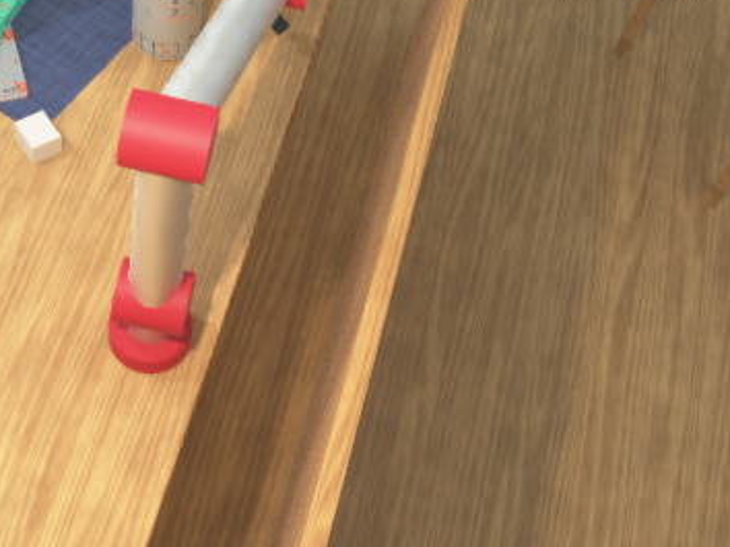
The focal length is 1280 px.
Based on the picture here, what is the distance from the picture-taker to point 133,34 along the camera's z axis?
5.188ft

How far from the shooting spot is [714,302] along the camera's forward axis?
238.8cm

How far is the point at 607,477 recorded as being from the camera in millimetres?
2160

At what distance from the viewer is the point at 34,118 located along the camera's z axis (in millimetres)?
1466

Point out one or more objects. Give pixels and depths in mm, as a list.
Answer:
- block (38, 137): 1453 mm

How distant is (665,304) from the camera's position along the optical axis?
2.365 metres

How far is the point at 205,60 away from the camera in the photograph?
112.3cm

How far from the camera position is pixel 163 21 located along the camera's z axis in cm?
152.2

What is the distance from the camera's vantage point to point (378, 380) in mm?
2172
